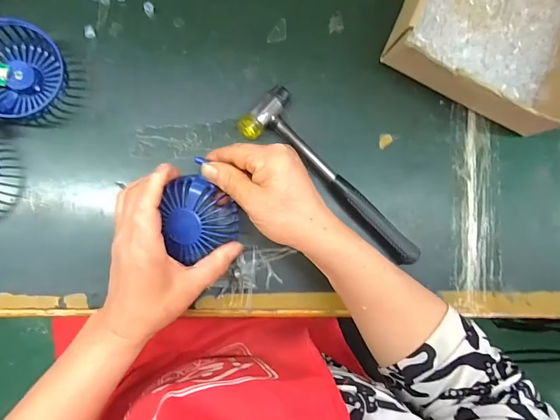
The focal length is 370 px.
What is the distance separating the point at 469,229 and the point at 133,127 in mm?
388

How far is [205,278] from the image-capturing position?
1.075ft

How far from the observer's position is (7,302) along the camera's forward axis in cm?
34.4

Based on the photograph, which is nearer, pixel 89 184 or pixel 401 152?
pixel 89 184

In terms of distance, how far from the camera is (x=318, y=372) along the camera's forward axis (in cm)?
32.6

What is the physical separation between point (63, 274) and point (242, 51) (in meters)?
0.293

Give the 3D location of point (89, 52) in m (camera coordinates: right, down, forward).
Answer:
(-0.194, -0.159, 0.367)

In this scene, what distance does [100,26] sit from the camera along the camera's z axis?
0.370 m

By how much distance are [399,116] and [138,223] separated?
304 mm

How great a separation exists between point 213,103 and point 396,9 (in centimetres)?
23.6

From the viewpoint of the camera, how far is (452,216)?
1.425ft

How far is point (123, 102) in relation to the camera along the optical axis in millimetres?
373

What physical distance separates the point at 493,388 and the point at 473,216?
19.3 cm

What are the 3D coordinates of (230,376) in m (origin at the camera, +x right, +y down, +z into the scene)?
(-0.045, 0.150, 0.332)

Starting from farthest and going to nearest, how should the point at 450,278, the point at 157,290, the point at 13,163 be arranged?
the point at 450,278 → the point at 13,163 → the point at 157,290

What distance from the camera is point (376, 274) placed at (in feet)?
1.040

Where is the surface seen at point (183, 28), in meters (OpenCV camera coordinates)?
(-0.102, -0.191, 0.385)

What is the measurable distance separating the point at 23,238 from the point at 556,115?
55.9 cm

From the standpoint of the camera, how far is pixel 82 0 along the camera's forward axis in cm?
36.8

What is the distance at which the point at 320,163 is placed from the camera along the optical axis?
15.40 inches

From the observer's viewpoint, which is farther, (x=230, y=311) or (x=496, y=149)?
(x=496, y=149)

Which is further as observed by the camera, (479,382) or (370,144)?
(370,144)

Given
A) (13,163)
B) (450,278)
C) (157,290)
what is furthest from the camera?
(450,278)
